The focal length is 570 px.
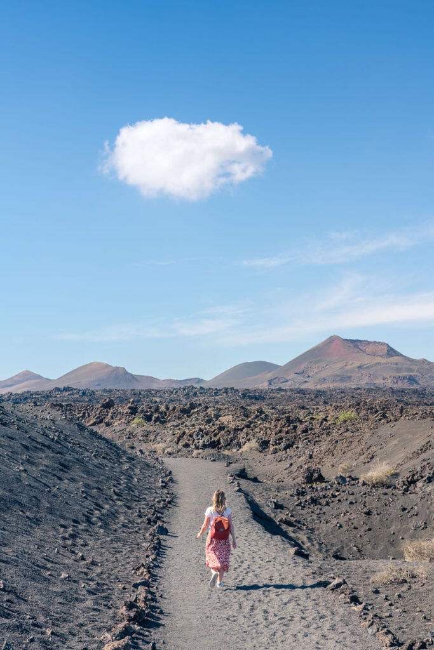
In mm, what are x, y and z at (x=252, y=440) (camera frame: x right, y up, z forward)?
(2371, -7726, 37750)

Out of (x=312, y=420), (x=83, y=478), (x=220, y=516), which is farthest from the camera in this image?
(x=312, y=420)

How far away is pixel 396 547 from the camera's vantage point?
15758mm

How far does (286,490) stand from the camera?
22.7m

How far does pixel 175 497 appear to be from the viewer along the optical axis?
66.9ft

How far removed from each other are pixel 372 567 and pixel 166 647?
5702 mm

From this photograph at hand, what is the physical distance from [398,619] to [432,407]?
38.3 metres

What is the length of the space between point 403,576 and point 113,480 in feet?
39.1

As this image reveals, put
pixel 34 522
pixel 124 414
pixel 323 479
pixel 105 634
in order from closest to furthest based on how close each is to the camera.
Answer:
pixel 105 634 < pixel 34 522 < pixel 323 479 < pixel 124 414

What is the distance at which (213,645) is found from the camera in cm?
688

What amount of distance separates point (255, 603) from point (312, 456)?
2180cm

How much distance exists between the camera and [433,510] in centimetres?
1620

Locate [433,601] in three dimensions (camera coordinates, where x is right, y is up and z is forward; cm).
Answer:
(321, -409, 838)

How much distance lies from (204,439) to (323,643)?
3388cm

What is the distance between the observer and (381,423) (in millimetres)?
30297

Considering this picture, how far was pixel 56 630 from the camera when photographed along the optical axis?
682cm

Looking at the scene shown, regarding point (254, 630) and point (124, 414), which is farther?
point (124, 414)

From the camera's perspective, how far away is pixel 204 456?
34969mm

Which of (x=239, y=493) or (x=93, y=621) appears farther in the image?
(x=239, y=493)

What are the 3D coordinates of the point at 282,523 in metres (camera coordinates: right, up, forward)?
(2.02, -6.16, 17.52)

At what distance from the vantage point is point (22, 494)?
12547mm

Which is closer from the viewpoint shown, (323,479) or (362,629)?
(362,629)

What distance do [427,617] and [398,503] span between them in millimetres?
10112
